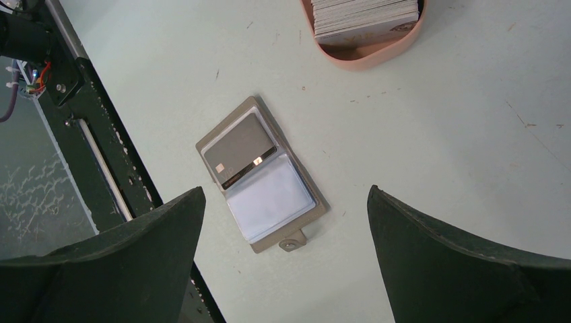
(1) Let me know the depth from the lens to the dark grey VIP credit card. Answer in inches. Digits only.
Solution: 13.3
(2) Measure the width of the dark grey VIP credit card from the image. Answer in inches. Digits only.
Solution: 2.1
